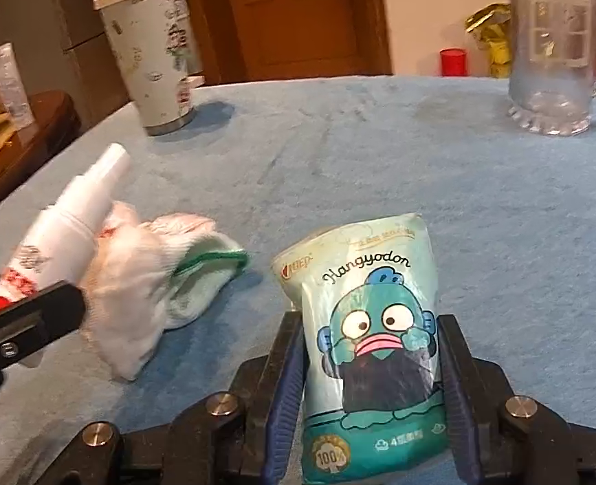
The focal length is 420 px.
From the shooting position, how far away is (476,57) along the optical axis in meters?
1.715

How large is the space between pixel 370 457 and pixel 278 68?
2.596 metres

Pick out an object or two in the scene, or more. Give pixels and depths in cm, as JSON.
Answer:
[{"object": "green-edged cloth", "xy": [153, 277], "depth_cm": 19.3}]

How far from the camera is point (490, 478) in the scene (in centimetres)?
6.1

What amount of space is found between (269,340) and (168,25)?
1.160 feet

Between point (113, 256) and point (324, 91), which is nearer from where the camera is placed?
point (113, 256)

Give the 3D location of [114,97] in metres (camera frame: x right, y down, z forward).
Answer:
(-1.008, -0.744, 2.017)

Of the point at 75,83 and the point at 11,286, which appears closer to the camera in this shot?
the point at 11,286

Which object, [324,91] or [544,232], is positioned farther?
[324,91]

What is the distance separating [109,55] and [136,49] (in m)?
1.939

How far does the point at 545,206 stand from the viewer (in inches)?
9.07

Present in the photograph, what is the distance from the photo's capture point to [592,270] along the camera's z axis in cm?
18.3

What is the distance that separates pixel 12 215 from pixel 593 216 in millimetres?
531

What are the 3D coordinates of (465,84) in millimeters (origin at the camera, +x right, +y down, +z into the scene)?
(174, -169, 401)

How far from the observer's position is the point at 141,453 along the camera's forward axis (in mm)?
74

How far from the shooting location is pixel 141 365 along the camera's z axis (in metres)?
0.199

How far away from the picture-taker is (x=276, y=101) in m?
0.454

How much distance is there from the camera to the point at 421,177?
0.934ft
